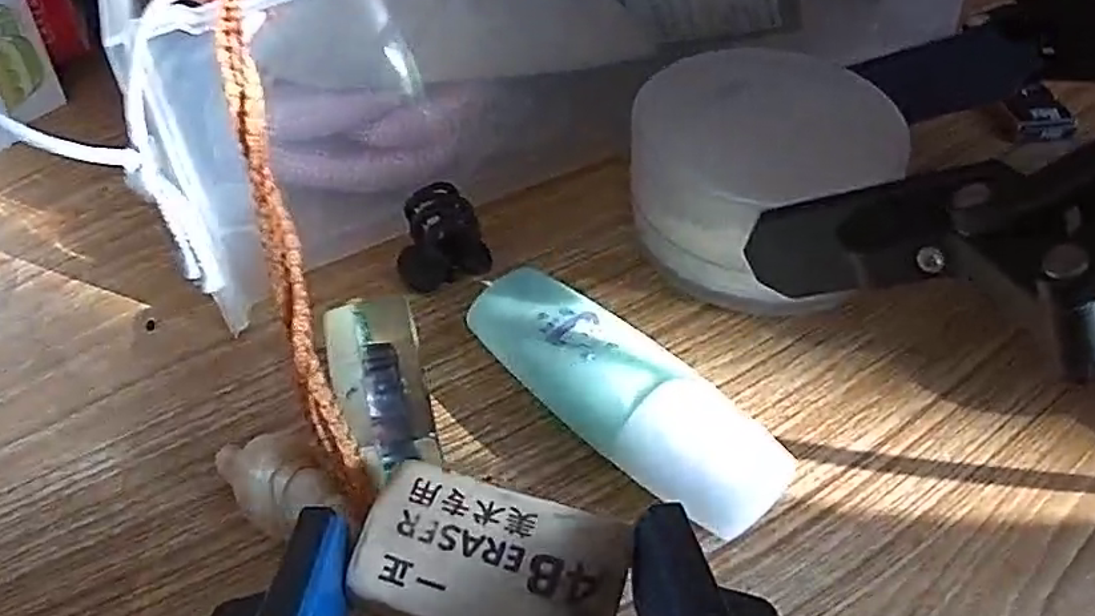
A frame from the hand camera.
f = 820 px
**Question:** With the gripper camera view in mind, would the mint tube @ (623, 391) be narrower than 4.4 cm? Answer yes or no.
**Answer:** Yes.

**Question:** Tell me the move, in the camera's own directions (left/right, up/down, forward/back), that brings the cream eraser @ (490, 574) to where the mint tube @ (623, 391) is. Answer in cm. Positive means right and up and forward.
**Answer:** 2.4, 2.4, 2.9

